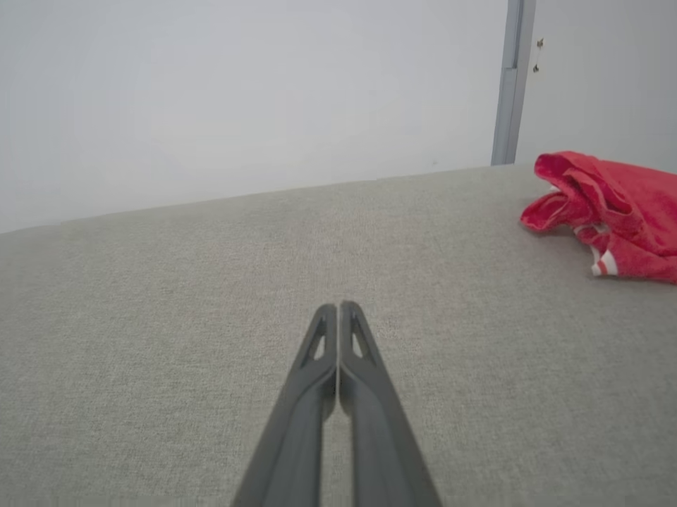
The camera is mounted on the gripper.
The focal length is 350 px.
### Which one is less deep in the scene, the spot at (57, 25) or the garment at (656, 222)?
garment at (656, 222)

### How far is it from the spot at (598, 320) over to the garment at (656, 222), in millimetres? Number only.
104

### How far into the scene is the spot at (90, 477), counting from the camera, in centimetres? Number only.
18.9

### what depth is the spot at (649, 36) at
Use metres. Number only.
0.561

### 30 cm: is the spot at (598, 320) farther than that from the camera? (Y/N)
N

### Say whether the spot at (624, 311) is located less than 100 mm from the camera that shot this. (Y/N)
N

